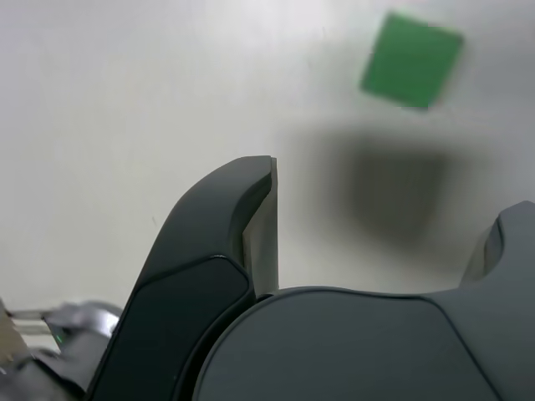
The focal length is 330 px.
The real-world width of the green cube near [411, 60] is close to 5.0cm.
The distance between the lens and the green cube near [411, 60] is 20.0cm.
